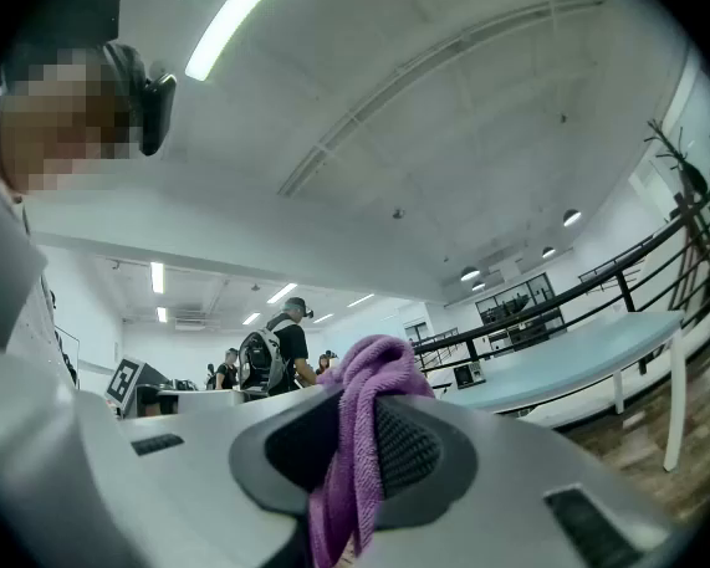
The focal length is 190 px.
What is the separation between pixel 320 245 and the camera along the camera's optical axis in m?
2.771

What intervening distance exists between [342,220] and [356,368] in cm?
349.8

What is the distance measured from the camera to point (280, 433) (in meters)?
0.059

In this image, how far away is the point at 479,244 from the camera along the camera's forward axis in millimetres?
4895

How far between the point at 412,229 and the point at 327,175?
2283mm

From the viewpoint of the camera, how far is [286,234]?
240.0 cm

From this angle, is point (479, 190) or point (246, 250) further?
point (479, 190)

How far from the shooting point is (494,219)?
4.048 m

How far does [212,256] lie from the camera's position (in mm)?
1626

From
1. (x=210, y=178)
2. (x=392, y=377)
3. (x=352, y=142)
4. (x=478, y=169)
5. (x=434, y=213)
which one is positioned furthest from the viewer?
(x=434, y=213)

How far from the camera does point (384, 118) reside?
1.998 meters

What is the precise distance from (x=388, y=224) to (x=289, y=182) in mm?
2187

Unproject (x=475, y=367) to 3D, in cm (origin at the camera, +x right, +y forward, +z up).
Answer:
(67.6, 88.7, -46.4)

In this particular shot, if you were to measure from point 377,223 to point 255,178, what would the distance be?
7.826ft

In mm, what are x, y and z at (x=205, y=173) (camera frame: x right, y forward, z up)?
(-1878, 1813, 1410)

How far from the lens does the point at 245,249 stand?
192.2 centimetres

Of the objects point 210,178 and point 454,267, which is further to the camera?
point 454,267
